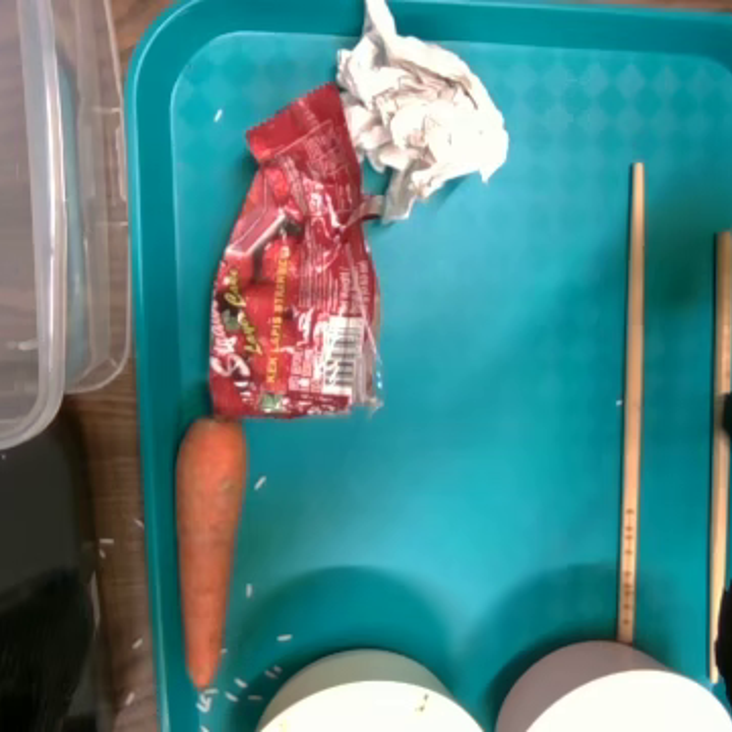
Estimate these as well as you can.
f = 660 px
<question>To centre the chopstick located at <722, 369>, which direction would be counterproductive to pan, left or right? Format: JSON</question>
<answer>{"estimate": "left"}</answer>
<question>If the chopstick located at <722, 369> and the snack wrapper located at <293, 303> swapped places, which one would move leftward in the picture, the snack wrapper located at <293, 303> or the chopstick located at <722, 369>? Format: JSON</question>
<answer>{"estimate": "the chopstick"}</answer>
